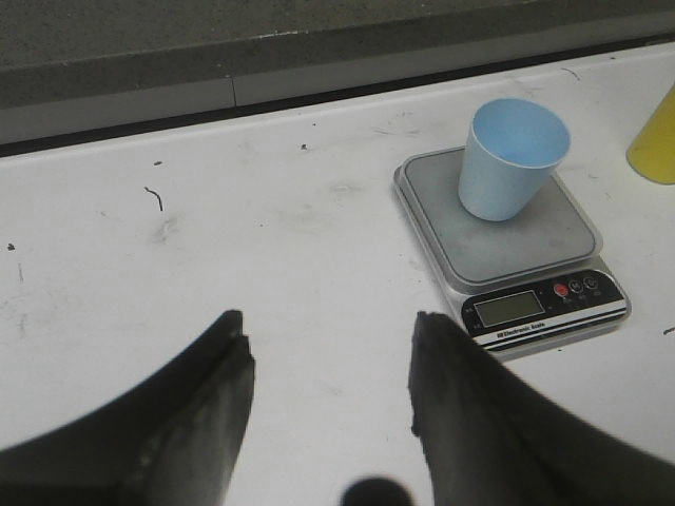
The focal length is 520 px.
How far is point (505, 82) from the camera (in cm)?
61.8
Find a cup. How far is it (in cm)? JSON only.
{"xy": [519, 141], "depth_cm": 43.3}
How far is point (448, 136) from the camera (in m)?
0.559
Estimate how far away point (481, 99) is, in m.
0.598
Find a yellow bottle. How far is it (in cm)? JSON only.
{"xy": [650, 155], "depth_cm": 52.7}
